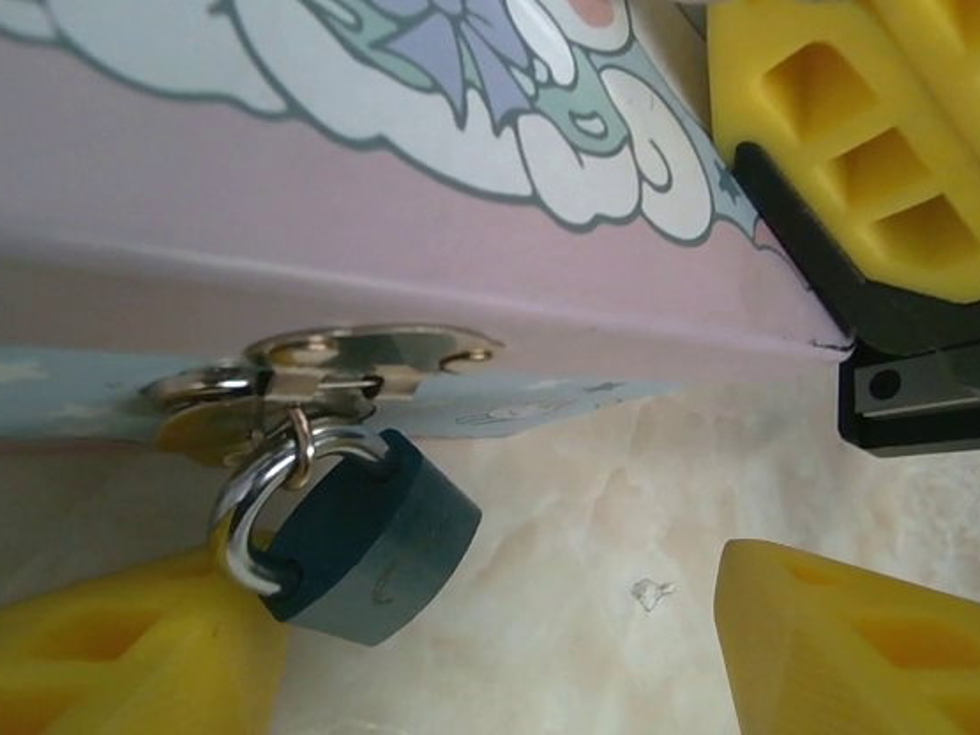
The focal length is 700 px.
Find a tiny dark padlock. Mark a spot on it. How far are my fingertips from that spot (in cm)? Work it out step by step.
Where the fingertips would meet: at (506, 570), depth: about 9.4 cm
Tiny dark padlock: at (380, 532), depth: about 7.9 cm
Ahead = object depth - fingertip depth = 7.9 - 9.4 = -1.5 cm
Right of the fingertips: about -1.4 cm
Down from the fingertips: about -1.0 cm
Distance = sqrt(ahead^2 + right^2 + down^2) = sqrt((-1.5)^2 + (-1.4)^2 + (-1.0)^2) = 2.3 cm
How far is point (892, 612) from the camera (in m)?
0.071
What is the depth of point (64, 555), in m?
0.090
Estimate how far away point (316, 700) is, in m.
0.106
